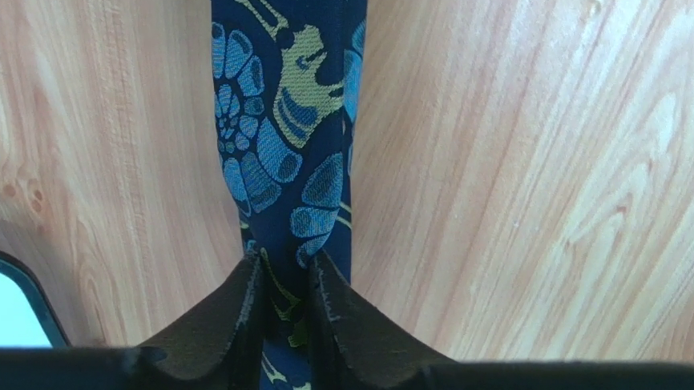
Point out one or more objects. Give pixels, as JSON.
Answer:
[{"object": "tie", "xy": [288, 115]}]

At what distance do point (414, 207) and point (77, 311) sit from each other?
0.147m

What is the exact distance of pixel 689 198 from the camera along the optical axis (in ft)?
0.514

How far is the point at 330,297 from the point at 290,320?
39mm

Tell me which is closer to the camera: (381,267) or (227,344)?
(227,344)

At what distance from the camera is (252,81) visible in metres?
0.120

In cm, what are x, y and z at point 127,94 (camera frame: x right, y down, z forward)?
(-6.7, -3.1, 15.2)

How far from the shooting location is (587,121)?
147 millimetres

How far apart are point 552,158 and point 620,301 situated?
2.38 inches

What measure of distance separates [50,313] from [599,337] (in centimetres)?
19.5

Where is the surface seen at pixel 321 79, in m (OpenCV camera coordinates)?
(-0.006, -0.026, 0.117)

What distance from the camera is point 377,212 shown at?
6.62 inches

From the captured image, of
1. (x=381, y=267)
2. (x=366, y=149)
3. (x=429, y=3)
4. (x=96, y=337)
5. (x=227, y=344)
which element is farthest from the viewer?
(x=96, y=337)

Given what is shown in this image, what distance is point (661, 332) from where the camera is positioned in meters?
0.185

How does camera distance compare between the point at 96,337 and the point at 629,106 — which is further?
the point at 96,337

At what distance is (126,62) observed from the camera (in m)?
0.146

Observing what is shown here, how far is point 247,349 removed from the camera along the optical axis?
8.7 cm

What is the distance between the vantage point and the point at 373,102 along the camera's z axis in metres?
0.148
